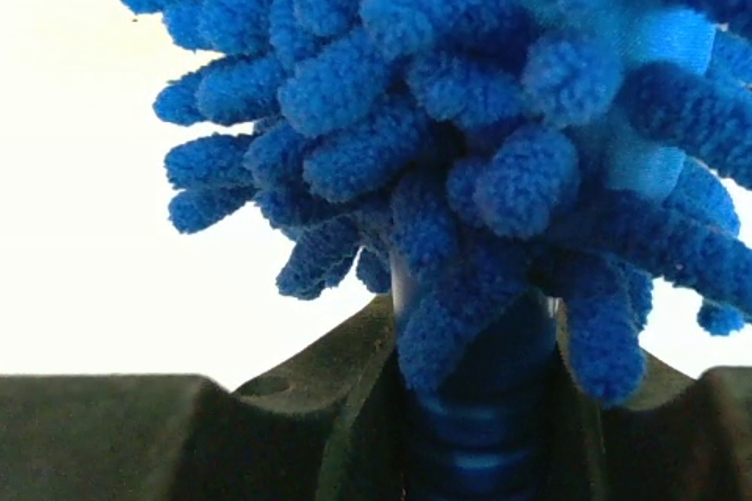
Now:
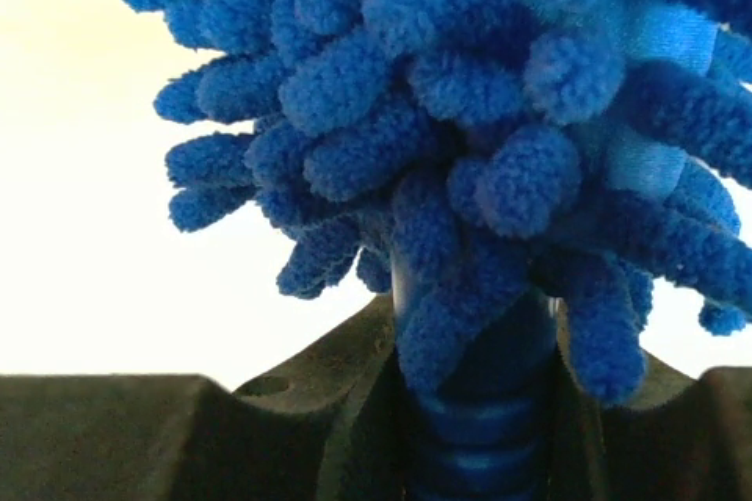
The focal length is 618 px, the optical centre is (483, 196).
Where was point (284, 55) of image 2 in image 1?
on the gripper
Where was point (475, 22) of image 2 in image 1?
moved
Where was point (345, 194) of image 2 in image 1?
on the gripper
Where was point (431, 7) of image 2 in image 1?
moved
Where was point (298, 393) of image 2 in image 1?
on the gripper
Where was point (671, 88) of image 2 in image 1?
on the gripper
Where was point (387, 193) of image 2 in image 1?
on the gripper
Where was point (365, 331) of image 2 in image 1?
on the gripper
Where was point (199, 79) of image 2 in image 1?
on the gripper
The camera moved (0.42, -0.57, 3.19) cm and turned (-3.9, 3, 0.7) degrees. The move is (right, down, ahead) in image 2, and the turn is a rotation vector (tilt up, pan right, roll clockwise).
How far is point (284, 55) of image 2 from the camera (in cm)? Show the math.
Match in image 1: it moves with the camera, so can't triangulate
Depth ≈ 7.2 cm
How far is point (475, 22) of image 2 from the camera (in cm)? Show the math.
Match in image 1: it moved, so can't triangulate
Depth ≈ 6.3 cm
